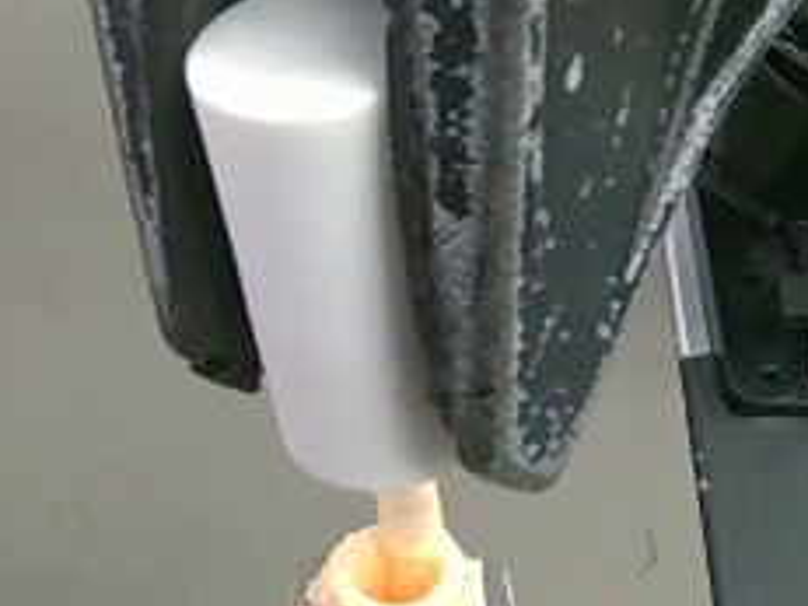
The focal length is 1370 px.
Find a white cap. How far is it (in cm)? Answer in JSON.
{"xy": [288, 71], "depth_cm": 7.5}
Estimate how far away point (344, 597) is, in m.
0.109
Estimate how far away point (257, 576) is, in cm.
39.9
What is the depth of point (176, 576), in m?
0.396
